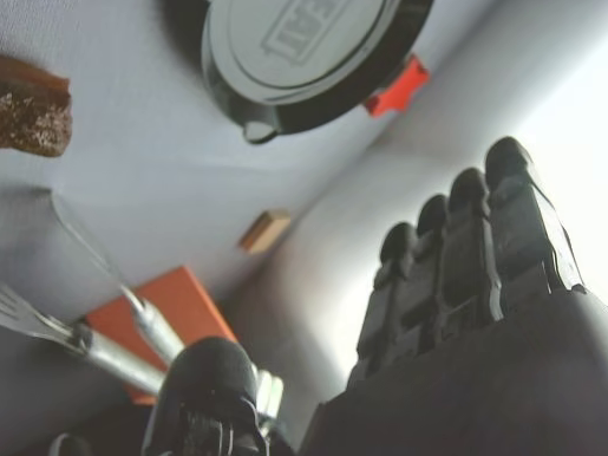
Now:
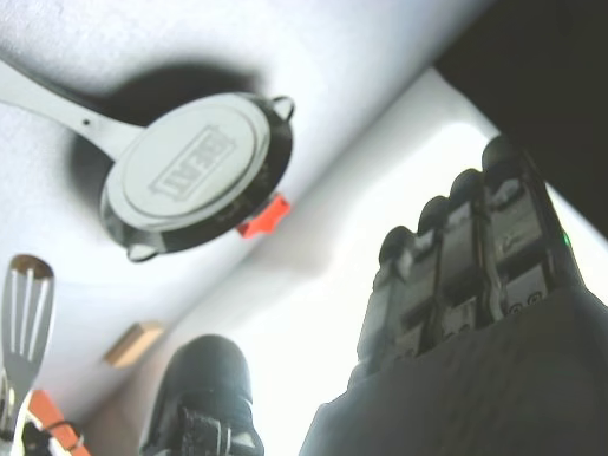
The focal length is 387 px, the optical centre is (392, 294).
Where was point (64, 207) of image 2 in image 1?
[168, 72]
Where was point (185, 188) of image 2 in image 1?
[303, 47]
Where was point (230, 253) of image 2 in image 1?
[358, 135]
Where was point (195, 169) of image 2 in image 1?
[313, 19]
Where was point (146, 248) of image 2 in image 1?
[264, 127]
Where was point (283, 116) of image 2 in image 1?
out of view
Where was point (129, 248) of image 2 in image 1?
[244, 126]
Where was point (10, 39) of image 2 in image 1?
out of view
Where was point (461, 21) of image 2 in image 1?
out of view
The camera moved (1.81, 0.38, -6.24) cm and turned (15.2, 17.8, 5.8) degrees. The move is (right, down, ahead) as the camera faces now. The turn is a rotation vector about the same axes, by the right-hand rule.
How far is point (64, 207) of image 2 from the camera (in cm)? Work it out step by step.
In image 1: (168, 72)
Lens distortion: small
Corrected for the turn = (168, 72) rotated by (-15.2, -17.8, -5.8) degrees = (-14, 186)
Disparity in x = -14 - 64 = -78 px
Pixels from centre = -14 - 392 = -406 px
Depth = (focal length * move right - pixels from centre * move ahead) / disparity = (387 * 1.81 - (-406) * (-6.24)) / (-78) = (700.47 - 2533.44) / (-78) = -1832.97 / (-78) = 23.5 cm
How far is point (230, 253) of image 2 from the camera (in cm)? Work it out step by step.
In image 1: (358, 135)
Lens distortion: small
Corrected for the turn = (358, 135) rotated by (-15.2, -17.8, -5.8) degrees = (224, 248)
Disparity in x = 224 - 230 = -6 px, too small to triangulate
Depth by eye: about 46.8 cm
